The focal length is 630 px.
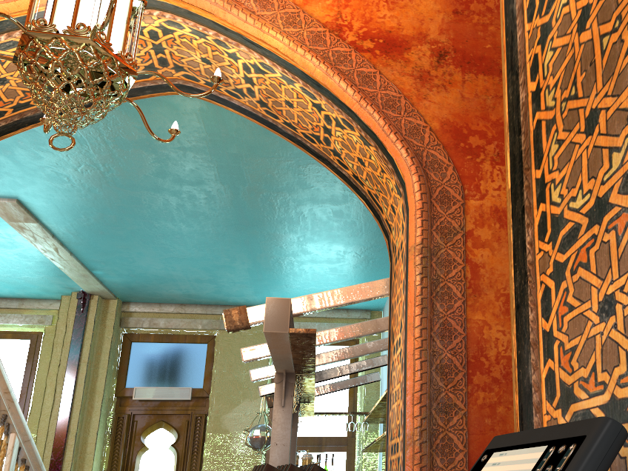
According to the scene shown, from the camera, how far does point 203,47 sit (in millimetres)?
4959

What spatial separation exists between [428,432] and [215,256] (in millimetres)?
6348

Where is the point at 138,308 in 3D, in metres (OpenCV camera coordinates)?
(-2.93, 1.29, 11.78)

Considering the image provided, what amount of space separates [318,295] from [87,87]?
2.48 m

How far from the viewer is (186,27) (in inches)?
190

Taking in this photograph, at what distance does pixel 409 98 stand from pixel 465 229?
39.6 inches

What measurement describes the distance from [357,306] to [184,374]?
10.4 ft

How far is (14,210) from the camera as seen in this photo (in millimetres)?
8235

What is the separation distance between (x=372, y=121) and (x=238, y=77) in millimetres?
1336

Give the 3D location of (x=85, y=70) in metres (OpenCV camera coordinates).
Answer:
(-0.96, -0.70, 3.12)

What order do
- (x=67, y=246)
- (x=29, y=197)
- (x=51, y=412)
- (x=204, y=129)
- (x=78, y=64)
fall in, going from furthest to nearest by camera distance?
(x=51, y=412)
(x=67, y=246)
(x=29, y=197)
(x=204, y=129)
(x=78, y=64)

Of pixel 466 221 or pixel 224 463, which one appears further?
pixel 224 463

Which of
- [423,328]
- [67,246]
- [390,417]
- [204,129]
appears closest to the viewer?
[423,328]

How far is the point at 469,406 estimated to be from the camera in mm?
3566

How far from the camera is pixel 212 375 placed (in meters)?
11.4

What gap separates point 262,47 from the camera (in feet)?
15.0

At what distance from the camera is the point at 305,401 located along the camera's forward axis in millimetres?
8111

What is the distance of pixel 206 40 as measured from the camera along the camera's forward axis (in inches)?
192

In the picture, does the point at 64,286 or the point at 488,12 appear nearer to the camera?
the point at 488,12

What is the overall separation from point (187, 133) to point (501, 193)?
3342mm

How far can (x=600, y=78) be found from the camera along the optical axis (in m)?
1.20

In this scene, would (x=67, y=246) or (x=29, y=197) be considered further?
(x=67, y=246)

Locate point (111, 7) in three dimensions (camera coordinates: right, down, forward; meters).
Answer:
(-0.77, -0.88, 2.81)
